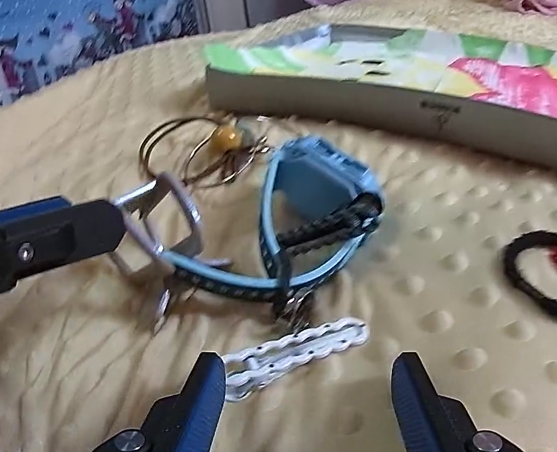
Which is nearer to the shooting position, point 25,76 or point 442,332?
point 442,332

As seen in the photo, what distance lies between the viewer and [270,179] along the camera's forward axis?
0.177 m

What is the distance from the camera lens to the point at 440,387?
0.107 meters

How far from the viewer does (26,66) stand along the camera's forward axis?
750 mm

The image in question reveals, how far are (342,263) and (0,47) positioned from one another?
928mm

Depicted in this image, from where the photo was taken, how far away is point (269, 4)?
141.3 cm

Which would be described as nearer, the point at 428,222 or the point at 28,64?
the point at 428,222

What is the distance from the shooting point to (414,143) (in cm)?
23.4

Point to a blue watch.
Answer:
[321, 196]

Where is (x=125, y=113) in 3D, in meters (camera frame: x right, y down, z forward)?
(-0.131, -0.098, 0.325)

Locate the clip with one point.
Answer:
(162,223)

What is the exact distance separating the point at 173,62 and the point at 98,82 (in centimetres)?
8.7

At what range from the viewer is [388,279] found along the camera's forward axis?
0.513ft

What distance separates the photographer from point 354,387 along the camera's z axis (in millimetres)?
121

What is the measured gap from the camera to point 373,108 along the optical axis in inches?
9.52

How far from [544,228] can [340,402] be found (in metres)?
0.124

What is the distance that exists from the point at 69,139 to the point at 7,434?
0.236m

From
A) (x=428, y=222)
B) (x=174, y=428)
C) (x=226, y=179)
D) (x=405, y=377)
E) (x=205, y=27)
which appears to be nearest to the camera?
(x=174, y=428)

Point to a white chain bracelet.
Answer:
(301, 349)

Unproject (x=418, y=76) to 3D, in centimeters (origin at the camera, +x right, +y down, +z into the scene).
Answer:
(13.1, -14.5, 35.8)
